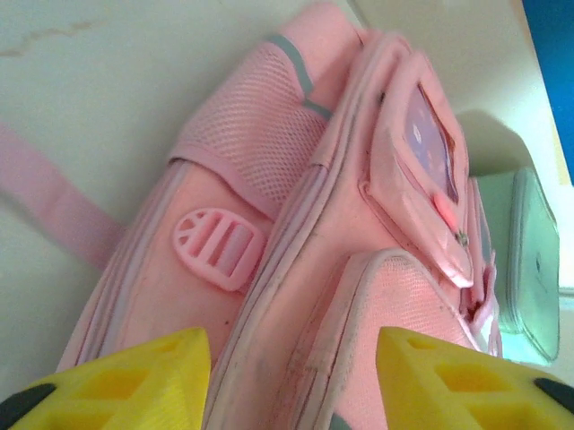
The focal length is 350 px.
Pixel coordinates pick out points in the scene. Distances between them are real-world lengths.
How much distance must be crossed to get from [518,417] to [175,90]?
8.54 inches

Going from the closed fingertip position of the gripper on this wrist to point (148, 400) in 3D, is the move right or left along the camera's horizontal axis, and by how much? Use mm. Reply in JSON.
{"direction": "left", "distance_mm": 25}

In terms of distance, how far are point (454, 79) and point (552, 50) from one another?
0.316 feet

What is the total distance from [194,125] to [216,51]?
0.099m

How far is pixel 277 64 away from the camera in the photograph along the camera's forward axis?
190 mm

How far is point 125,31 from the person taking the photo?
19.3 centimetres

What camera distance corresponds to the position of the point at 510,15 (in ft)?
1.143

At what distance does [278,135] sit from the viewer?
184mm

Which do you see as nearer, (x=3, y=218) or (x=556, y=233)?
(x=3, y=218)

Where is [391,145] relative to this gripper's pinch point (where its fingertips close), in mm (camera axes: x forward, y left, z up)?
(91, -53, 71)

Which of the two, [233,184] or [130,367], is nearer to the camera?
[130,367]

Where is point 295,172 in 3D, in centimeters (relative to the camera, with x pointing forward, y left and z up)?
(18.4, -0.4, 2.2)

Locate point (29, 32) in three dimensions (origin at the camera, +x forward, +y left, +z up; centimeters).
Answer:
(16.2, 12.0, 8.4)

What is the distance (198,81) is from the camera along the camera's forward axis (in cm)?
22.4

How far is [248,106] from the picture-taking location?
0.177m

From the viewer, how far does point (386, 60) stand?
0.227 m

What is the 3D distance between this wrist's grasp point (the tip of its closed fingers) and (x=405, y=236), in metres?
0.129

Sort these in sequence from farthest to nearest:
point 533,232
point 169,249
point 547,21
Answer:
1. point 533,232
2. point 547,21
3. point 169,249

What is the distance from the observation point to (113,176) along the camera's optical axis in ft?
0.605

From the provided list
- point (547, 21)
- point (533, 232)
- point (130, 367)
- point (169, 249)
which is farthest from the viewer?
point (533, 232)

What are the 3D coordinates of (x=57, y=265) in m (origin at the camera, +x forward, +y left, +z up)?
(0.164, 0.108, -0.024)

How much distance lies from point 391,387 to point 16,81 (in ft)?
0.632

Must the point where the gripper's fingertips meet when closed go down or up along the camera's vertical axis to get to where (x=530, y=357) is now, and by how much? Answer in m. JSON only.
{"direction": "down", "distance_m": 0.176}

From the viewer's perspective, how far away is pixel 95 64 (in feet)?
0.594

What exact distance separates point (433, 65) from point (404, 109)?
0.866 feet

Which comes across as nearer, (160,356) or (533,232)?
(160,356)

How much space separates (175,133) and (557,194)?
23.36 inches
